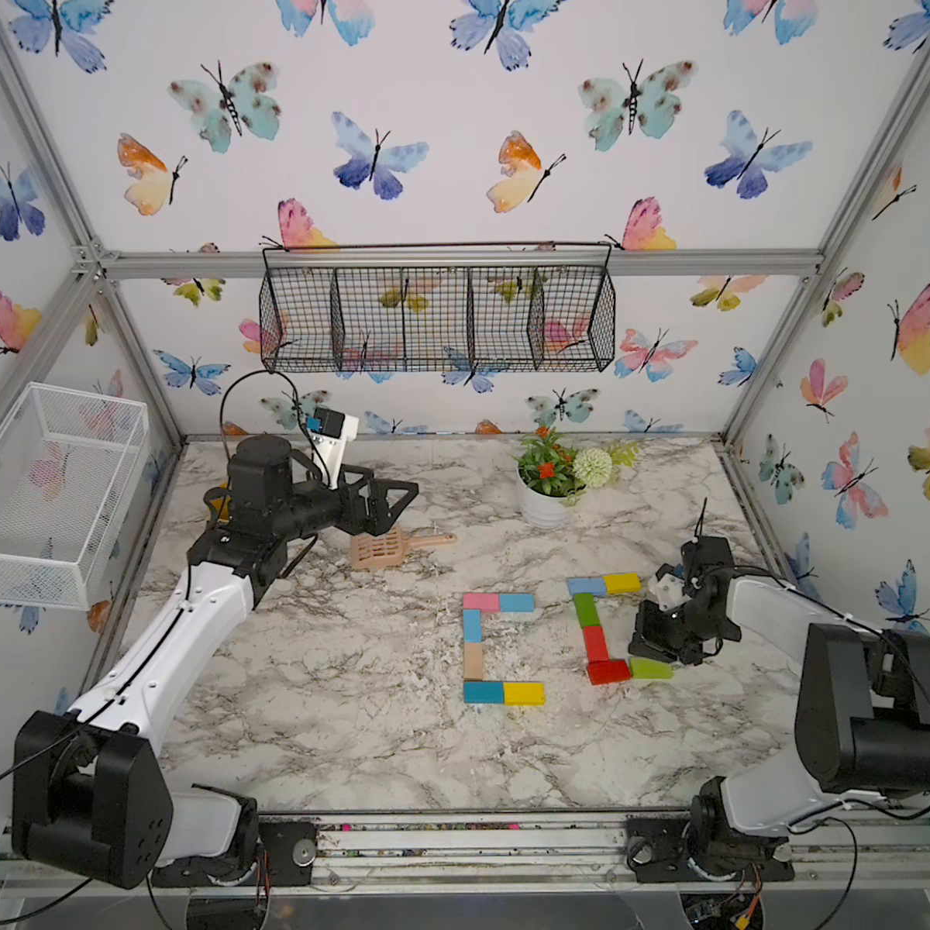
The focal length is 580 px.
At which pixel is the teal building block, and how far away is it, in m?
(480, 691), 0.890 m
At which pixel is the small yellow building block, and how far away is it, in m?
(513, 694), 0.882 m
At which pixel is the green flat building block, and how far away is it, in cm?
(587, 610), 98.8 cm
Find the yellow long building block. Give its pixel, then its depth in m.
(629, 582), 0.995 m
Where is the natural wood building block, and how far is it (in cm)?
(473, 654), 92.1 cm
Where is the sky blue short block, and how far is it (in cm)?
(508, 603), 98.4 cm
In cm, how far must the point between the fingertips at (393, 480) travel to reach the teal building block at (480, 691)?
36.4
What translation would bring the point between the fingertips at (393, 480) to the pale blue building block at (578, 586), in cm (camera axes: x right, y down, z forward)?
30.6, 17.8, 23.1
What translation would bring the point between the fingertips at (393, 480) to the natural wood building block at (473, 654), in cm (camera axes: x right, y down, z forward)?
11.9, 27.2, 14.8
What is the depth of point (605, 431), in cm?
127.0
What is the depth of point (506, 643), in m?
0.941
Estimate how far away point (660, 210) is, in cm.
91.0
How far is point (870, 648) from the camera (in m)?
0.500
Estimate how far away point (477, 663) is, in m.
0.921
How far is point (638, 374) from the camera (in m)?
1.160
